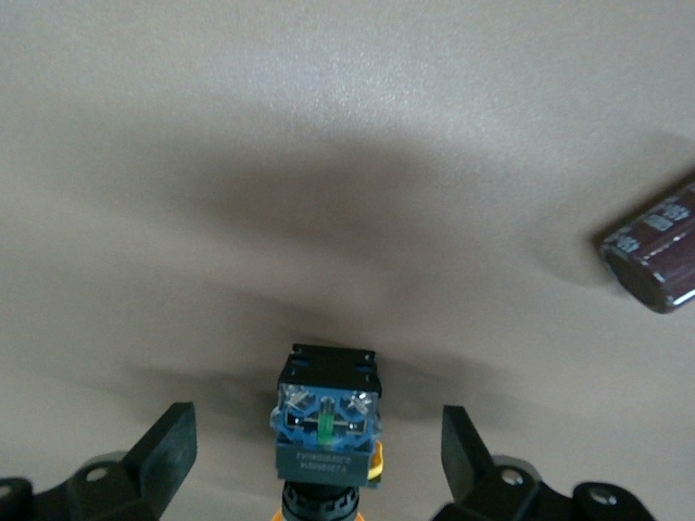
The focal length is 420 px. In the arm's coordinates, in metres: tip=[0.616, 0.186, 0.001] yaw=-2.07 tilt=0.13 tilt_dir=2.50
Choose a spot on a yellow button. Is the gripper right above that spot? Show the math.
Yellow button: at (327, 415)
Where the gripper would land: (322, 415)
Gap right in the image ≈ 0.004 m
Gap up in the image ≈ 0.014 m
Image right, in the arm's axes = (cos(yaw), sin(yaw)) = (cos(-2.07), sin(-2.07)) = (-0.479, -0.878)
Image up, in the arm's axes = (-sin(yaw), cos(yaw)) = (0.878, -0.479)
Move = gap right × image right + gap up × image up = 0.004 × (-0.479, -0.878) + 0.014 × (0.878, -0.479) = (0.010, -0.010) m
Goal = tip + move = (0.616, 0.186) + (0.010, -0.010) = (0.626, 0.176) m
Length of the move = √(0.010² + (-0.010)²) = 0.014 m
Lined up (within 0.02 m)? 0.014 < 0.02, so yes
